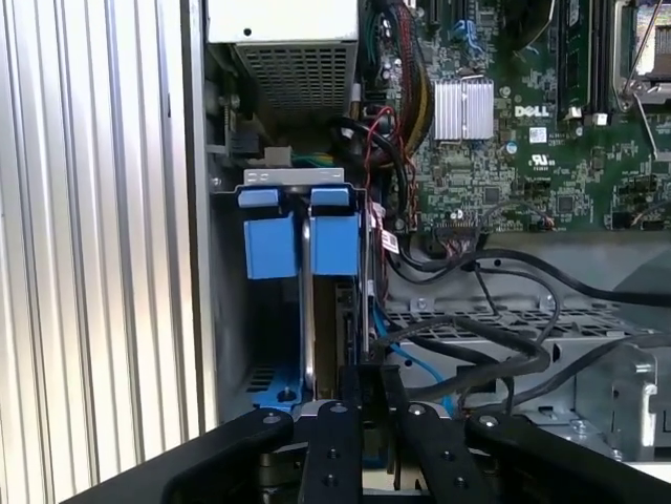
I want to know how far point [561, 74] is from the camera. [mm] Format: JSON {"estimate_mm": 309}
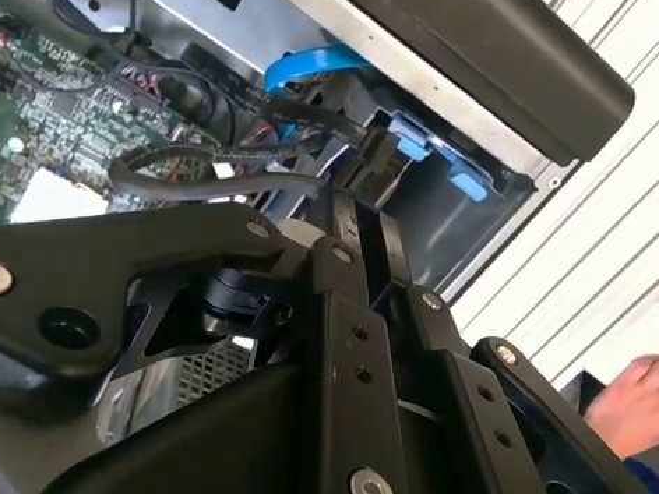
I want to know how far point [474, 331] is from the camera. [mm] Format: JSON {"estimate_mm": 464}
